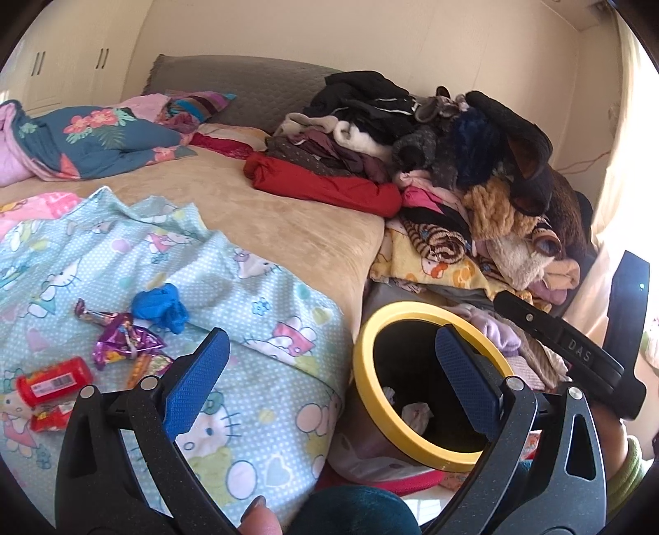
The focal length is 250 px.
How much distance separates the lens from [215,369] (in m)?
0.092

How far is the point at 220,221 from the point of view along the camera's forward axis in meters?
0.495

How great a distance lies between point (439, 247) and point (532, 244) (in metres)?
0.351

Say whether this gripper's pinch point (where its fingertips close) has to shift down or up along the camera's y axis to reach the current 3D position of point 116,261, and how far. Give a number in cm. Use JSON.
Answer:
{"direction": "up", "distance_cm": 3.5}

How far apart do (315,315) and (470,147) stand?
77.0cm

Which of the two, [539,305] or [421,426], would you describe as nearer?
[421,426]

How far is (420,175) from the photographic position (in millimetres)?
806

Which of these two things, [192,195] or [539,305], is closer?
[192,195]

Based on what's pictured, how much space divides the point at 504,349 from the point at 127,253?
0.845 metres

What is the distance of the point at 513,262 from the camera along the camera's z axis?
2.247 ft

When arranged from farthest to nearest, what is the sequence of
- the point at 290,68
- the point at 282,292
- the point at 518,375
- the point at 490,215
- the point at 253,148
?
1. the point at 290,68
2. the point at 253,148
3. the point at 490,215
4. the point at 518,375
5. the point at 282,292

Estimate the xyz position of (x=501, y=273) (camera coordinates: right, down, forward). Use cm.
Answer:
(59.9, 4.0, 73.7)

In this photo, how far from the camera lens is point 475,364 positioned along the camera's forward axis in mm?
78

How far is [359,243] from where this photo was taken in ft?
2.012

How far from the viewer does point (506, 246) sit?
2.319 feet

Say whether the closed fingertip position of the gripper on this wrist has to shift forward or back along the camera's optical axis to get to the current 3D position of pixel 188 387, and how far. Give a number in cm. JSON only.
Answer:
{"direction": "back", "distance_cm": 5.9}

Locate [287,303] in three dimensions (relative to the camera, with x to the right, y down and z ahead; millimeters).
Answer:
(-53, 53, 312)

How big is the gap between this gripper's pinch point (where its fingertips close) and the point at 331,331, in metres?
0.199

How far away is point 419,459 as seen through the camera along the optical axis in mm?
172

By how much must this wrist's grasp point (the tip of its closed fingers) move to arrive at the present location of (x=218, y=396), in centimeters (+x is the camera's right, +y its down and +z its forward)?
(-10.1, 8.7, 6.1)

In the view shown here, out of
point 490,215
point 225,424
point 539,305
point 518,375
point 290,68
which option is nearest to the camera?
point 225,424

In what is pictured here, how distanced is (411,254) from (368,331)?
22.82 inches

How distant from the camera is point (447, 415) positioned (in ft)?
1.183

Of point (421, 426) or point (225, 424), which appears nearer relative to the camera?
point (225, 424)

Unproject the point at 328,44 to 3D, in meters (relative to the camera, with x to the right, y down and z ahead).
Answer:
(-0.008, -1.431, 1.212)

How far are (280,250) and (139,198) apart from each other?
39.7cm

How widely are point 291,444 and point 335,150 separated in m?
0.889
